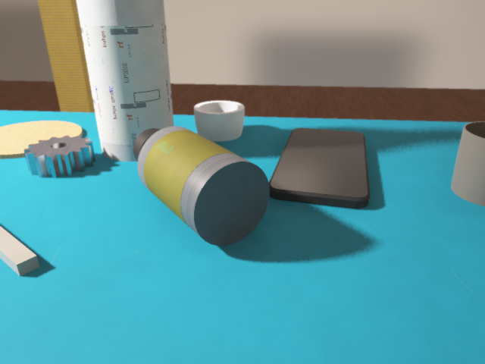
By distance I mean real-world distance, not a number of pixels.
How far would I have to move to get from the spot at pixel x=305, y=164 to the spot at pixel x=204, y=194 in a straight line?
13 centimeters

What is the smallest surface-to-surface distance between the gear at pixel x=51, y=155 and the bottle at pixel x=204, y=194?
5 centimeters

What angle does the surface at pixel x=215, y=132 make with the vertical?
8°

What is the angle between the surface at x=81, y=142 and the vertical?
89°

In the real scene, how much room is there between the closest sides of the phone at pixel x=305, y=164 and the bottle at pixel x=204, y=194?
3 centimeters

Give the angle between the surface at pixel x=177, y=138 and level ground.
12°

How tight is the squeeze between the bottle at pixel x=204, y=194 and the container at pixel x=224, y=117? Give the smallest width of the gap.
8 centimeters

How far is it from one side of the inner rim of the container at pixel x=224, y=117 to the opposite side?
4 centimeters

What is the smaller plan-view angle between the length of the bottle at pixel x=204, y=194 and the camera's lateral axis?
55°

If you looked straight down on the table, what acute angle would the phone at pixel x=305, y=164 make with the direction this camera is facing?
14°

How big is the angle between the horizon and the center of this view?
26°

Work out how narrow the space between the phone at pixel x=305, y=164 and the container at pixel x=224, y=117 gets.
5 centimeters

